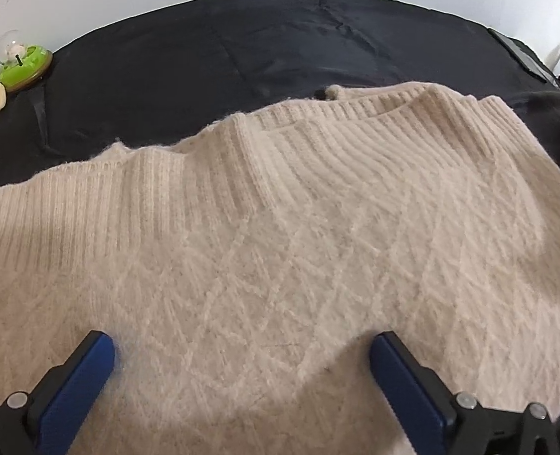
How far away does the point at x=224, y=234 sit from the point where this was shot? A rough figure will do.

12cm.

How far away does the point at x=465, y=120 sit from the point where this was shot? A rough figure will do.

17cm.

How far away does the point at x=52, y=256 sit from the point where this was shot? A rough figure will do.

11cm.

